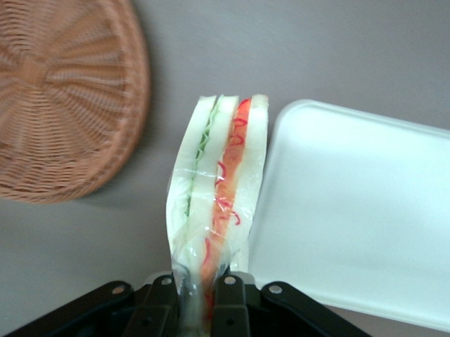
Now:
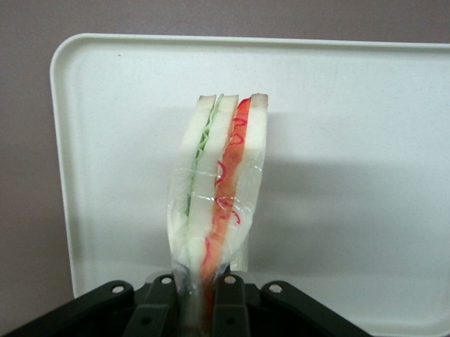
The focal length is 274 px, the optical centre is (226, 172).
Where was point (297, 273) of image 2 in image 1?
[394, 277]
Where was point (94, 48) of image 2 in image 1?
[308, 106]
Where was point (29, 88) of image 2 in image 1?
hidden
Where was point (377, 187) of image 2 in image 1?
out of view
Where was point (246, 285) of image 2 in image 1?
on the gripper
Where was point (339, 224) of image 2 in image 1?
[435, 251]
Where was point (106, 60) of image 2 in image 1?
[313, 115]
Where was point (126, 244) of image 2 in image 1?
[282, 238]
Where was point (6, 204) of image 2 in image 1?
hidden
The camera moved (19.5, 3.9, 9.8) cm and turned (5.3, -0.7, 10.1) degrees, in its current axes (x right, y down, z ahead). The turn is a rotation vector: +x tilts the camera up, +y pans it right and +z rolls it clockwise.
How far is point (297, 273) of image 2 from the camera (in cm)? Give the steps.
Match in image 1: (394, 277)
Lens distortion: small
With the camera's turn undone = (394, 277) rotated by (-5.3, 0.7, -10.1) degrees = (424, 275)
Shift in x = 424 - 297 = 127 px
Pixels from centre = 424 - 226 = 198 px
Depth = (focal length * move right - pixels from centre * move ahead) / shift = (274 * 19.5 - 198 * 9.8) / 127 = (5343 - 1940.4) / 127 = 3402.6 / 127 = 26.8 cm
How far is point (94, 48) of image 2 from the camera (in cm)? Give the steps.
Match in image 1: (308, 106)
Lens distortion: small
With the camera's turn undone = (308, 106) rotated by (-5.3, 0.7, -10.1) degrees = (300, 119)
Shift in x = 300 - 94 = 206 px
Pixels from centre = 300 - 226 = 74 px
Depth = (focal length * move right - pixels from centre * move ahead) / shift = (274 * 19.5 - 74 * 9.8) / 206 = (5343 - 725.2) / 206 = 4617.8 / 206 = 22.4 cm
